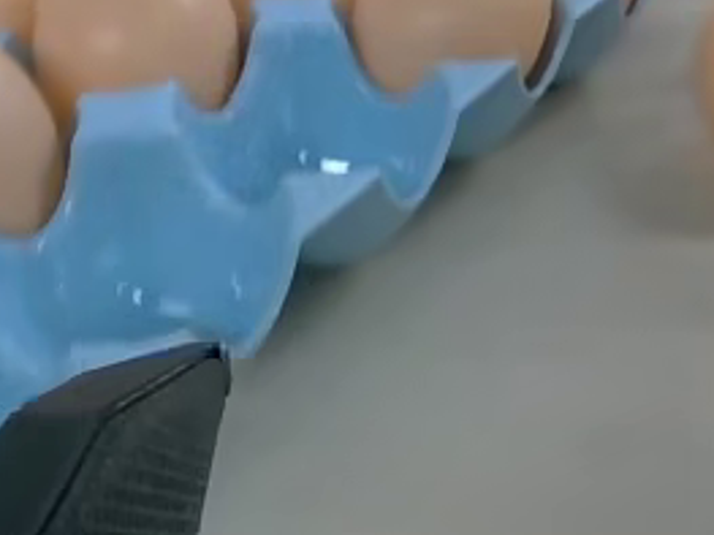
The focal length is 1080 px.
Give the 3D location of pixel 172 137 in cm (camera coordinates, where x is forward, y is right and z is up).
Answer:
(19.5, -3.2, 2.3)

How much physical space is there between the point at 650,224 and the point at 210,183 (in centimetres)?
9.1

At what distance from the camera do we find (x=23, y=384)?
16.7 centimetres

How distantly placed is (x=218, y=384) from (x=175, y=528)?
0.017m

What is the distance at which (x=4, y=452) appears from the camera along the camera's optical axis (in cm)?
7.6

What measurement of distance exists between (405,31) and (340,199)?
59mm

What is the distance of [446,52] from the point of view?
22.5cm

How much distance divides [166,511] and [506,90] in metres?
0.151

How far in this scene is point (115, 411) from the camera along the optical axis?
0.080 meters

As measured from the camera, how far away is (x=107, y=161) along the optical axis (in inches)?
7.59

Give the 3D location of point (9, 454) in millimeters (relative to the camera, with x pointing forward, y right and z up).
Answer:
(75, -23, -13)

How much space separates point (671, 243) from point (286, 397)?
0.277 feet

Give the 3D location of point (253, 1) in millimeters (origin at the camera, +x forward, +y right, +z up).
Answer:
(234, -21, 56)

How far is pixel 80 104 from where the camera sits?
20.0 centimetres

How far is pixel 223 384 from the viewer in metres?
0.106

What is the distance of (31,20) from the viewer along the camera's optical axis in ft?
0.741

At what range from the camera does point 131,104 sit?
0.654ft
